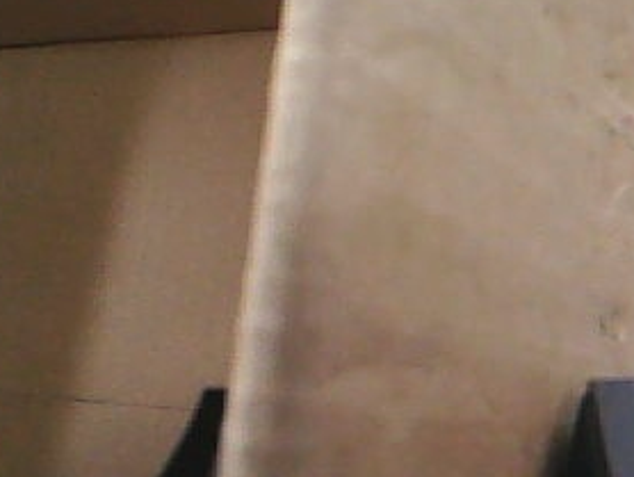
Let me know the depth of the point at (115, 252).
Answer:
~39.3 cm
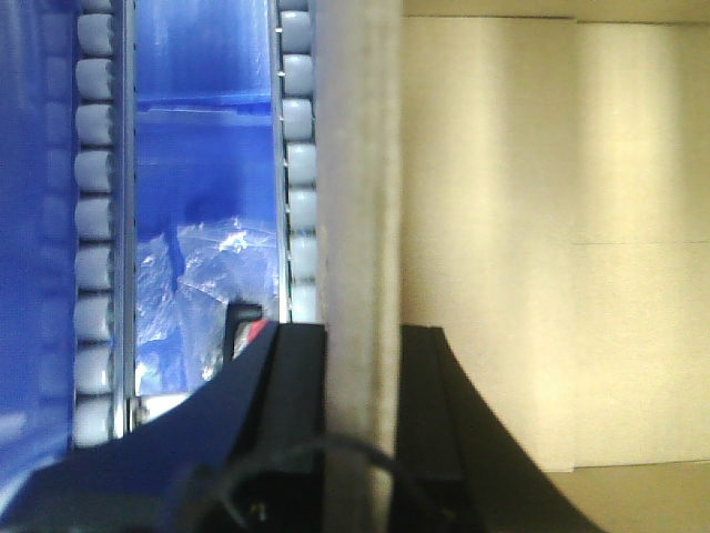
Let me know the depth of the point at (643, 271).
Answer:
~33.2 cm
